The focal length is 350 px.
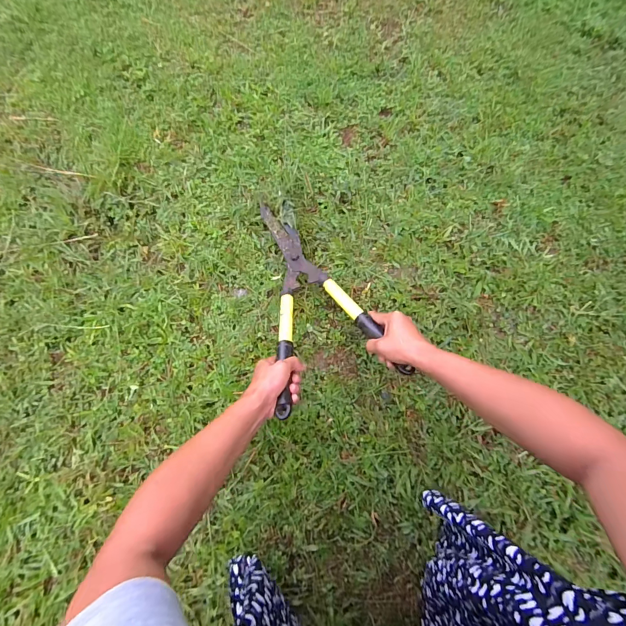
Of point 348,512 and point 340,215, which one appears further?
point 340,215

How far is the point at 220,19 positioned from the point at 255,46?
0.185 metres

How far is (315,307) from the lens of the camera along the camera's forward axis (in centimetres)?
72.9

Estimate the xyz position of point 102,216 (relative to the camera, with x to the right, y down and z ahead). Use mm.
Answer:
(-502, -230, 835)

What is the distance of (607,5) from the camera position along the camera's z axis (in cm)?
118.6

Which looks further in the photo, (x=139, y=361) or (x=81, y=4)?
(x=81, y=4)

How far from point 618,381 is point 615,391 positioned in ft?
0.080

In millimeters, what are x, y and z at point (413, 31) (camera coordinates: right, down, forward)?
(331, -927, 1154)

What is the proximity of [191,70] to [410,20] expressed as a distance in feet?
2.470

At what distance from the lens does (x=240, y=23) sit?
1.123 meters

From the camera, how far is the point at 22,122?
37.56 inches

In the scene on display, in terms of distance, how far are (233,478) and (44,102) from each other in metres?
1.134

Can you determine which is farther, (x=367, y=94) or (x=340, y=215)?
(x=367, y=94)

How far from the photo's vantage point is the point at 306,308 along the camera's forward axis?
0.718 metres

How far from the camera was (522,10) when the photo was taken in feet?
3.930

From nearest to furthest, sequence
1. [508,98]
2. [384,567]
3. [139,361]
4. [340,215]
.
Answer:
1. [384,567]
2. [139,361]
3. [340,215]
4. [508,98]

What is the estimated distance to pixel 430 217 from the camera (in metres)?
0.824

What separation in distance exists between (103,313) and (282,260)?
15.66 inches

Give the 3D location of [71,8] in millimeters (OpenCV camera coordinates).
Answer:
(-766, -968, 1114)

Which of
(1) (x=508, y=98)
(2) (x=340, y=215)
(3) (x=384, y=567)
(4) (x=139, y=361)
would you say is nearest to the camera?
(3) (x=384, y=567)

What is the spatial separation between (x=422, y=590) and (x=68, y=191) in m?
1.114

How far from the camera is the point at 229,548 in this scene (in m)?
0.586

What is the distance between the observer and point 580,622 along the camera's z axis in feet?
0.826
